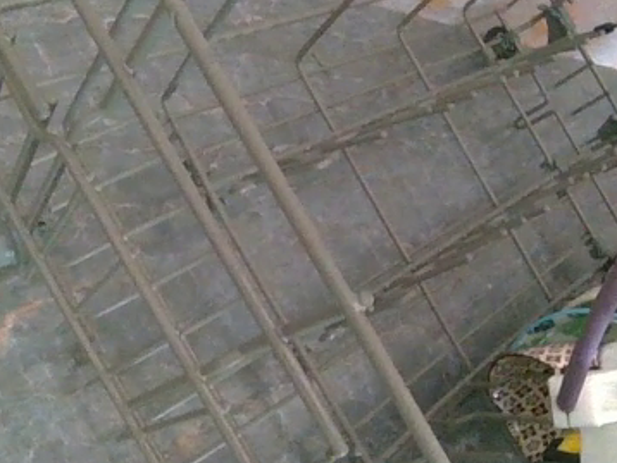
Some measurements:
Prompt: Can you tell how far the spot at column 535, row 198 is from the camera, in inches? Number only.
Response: 23.2

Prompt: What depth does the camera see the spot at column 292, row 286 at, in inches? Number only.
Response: 17.5

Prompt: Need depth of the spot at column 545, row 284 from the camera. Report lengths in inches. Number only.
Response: 22.4

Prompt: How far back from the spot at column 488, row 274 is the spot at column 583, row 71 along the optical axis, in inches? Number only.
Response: 7.3

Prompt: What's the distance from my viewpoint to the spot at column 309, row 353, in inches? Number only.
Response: 17.0

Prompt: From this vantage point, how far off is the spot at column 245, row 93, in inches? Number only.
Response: 19.0

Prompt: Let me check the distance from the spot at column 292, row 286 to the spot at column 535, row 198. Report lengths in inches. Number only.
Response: 10.3

